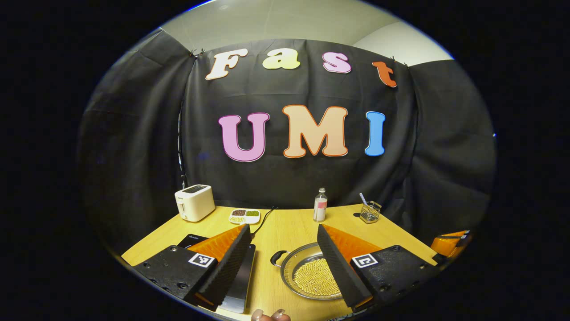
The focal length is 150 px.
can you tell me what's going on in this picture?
a fisheye view shows a gripper over a wooden table with a pan of small yellow bits, a bottle and a few other kitchen things, in front of a black curtain with colourful letters on it.
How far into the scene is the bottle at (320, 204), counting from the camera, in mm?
About 612mm.
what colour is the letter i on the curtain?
bright blue
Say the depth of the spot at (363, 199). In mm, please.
About 596mm.
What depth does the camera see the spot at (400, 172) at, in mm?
About 696mm.
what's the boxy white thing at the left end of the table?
it looks like a toaster.
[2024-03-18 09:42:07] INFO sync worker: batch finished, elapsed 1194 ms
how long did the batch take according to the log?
1194 ms
